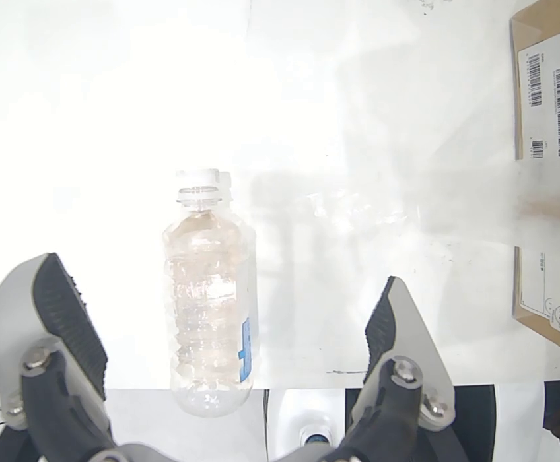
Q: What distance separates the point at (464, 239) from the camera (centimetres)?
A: 27.7 cm.
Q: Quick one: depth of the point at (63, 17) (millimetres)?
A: 219 mm.
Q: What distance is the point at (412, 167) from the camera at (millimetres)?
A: 263 mm.
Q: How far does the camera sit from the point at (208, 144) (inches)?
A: 9.6 in.
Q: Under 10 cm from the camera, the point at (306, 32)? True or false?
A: False.
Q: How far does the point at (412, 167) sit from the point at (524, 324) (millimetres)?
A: 158 mm.
